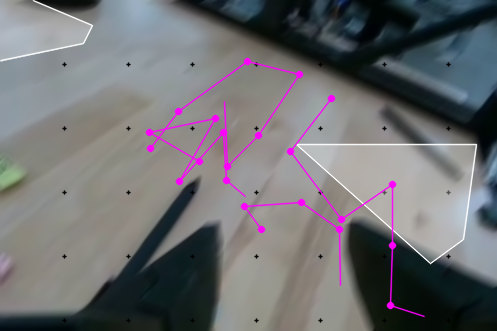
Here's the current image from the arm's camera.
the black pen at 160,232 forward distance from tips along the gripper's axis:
11.3 cm
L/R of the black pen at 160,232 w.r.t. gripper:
Left
